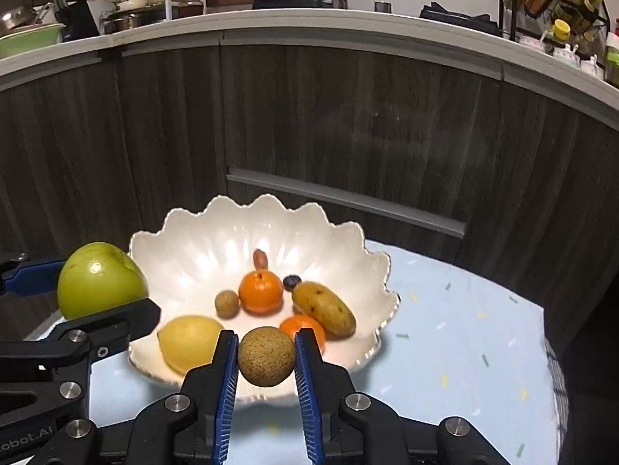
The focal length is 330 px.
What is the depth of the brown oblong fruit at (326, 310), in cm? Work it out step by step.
True size ≈ 7.3 cm
Opposite edges: (297, 285), (353, 333)
Size in the image = √((353 - 297)² + (333 - 285)²) = 74 px
Distance from the camera = focal length × true size / size in the image = 330 × 7.3 / 74 = 32.6 cm
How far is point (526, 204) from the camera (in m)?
0.507
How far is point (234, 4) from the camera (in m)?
1.017
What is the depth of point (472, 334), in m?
0.318
